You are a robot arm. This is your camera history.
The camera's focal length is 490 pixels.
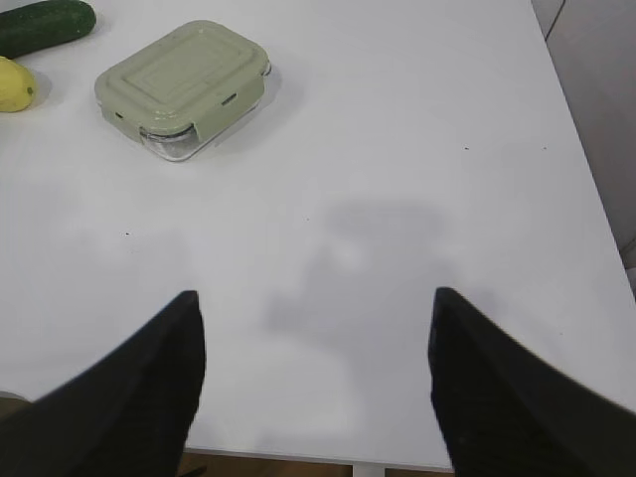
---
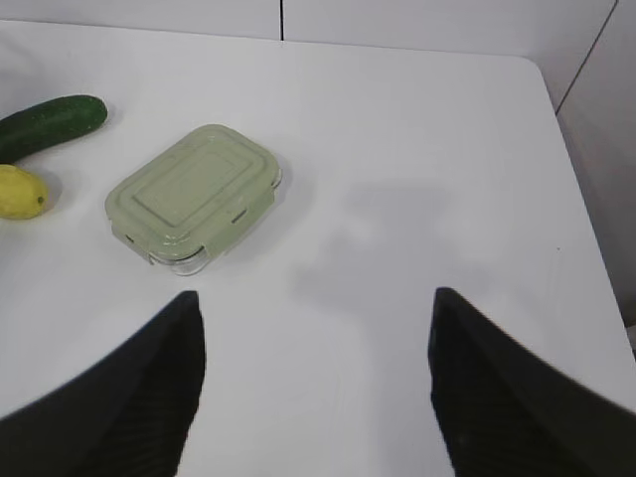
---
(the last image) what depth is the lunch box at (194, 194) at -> 41.6 cm
